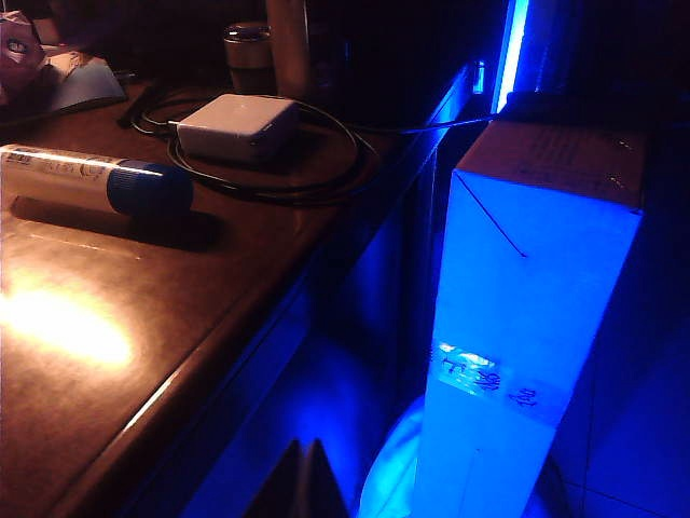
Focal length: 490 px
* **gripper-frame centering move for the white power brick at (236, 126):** left: 9.3 cm / down: 3.8 cm
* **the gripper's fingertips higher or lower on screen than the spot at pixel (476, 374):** lower
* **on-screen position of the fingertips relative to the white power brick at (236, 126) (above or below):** below
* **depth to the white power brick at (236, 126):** 40.5 cm
